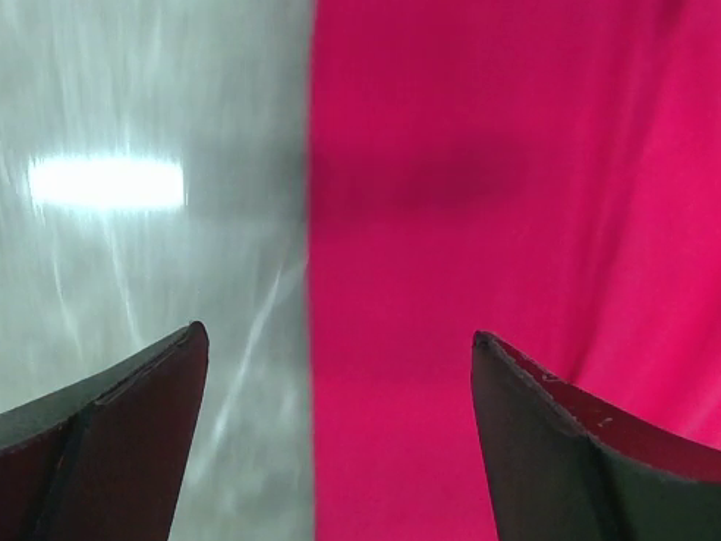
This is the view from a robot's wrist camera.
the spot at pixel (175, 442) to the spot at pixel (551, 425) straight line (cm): 8.1
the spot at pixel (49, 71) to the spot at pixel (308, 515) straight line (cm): 22.6
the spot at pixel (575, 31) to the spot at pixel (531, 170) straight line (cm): 4.9
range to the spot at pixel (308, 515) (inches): 11.3
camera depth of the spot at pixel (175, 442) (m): 0.125
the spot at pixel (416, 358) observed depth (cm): 25.1
